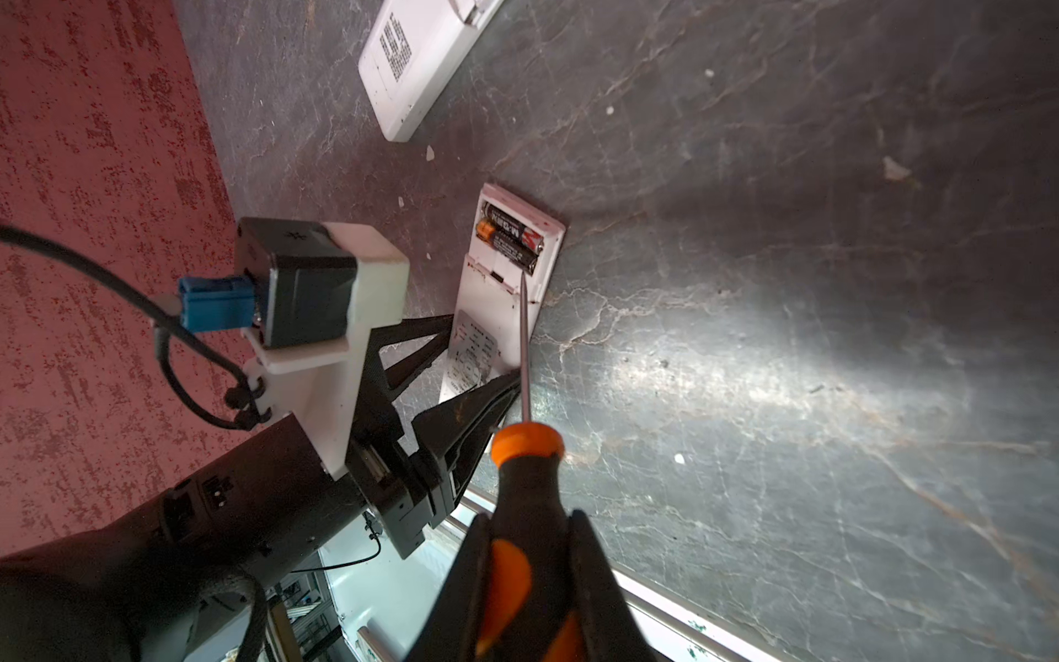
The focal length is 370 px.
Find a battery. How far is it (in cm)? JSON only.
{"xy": [509, 246], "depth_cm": 19.4}
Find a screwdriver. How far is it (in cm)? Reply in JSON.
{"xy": [531, 626], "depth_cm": 6.5}
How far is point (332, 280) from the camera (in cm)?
11.7
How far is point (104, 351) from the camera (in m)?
0.519
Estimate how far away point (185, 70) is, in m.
0.567
